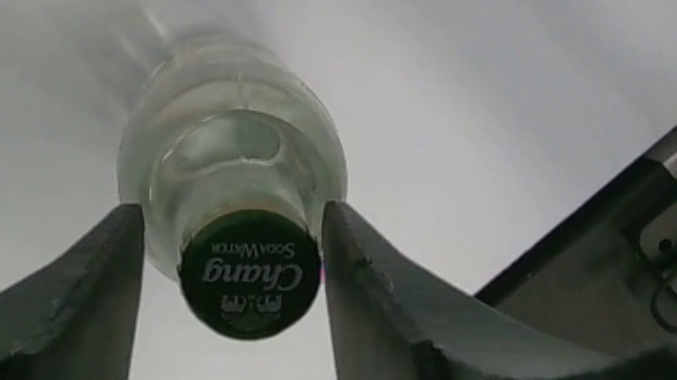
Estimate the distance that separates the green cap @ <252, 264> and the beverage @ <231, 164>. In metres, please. That's roughly 0.030 m.
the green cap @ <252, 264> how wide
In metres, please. 0.027 m or so.
